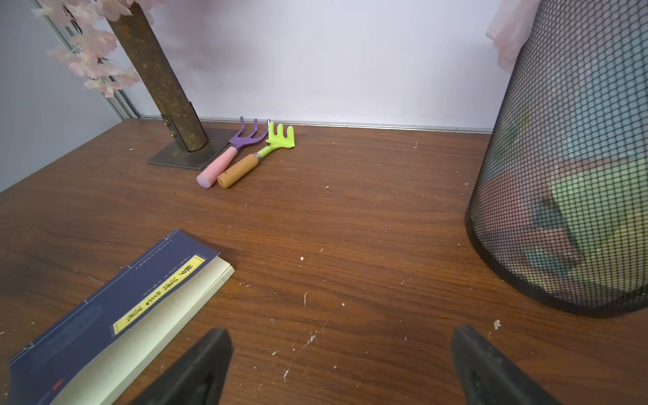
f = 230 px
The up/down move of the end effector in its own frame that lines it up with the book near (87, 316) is 14.9 cm down.
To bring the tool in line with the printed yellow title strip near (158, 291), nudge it left.
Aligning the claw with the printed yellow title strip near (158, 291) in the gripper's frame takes 21.8 cm left and 13.3 cm down.
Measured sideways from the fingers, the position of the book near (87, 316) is 29.5 cm left.
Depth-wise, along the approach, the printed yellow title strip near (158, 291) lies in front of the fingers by 14.6 cm.
